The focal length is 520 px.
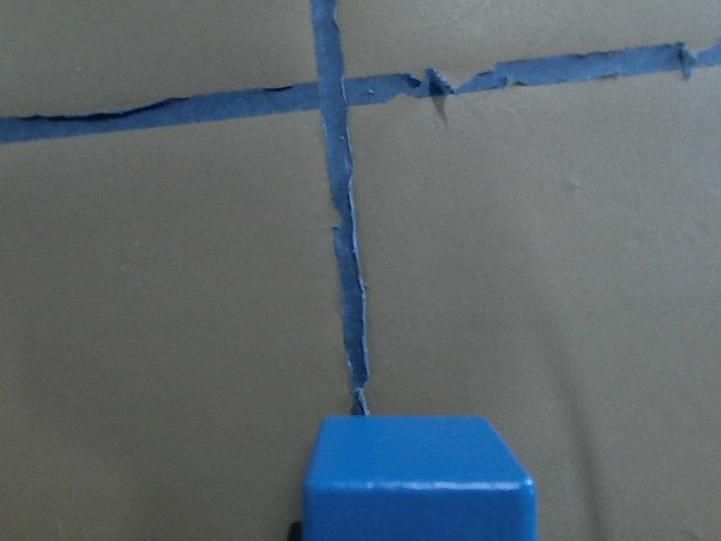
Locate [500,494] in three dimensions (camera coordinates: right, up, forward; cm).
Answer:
(3.3, -5.4, 12.5)

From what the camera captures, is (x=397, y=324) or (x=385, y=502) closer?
(x=385, y=502)

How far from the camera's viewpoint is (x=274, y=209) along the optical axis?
18.4 centimetres

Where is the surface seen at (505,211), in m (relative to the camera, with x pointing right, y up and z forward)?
(0.050, 0.020, 0.182)

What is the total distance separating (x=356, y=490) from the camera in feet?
0.403

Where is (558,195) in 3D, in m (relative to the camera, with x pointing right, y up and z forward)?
(0.068, 0.026, 0.182)

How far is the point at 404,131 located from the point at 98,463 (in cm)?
15.9

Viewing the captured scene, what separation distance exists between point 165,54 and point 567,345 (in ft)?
0.575

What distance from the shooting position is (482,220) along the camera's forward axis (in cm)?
18.2

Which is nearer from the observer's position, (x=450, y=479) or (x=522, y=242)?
(x=450, y=479)

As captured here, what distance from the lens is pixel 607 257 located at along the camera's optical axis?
0.593 feet

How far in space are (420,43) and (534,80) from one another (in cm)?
4.2

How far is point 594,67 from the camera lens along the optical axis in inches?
7.20

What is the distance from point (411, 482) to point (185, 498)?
0.097 meters

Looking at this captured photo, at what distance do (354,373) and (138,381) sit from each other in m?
0.076

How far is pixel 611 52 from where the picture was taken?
0.183 metres

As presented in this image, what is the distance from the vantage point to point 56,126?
0.612 feet

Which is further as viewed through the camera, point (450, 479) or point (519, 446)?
point (519, 446)

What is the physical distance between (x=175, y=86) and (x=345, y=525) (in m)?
0.154

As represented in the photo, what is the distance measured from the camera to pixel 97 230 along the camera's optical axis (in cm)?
18.5

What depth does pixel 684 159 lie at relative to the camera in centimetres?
18.1
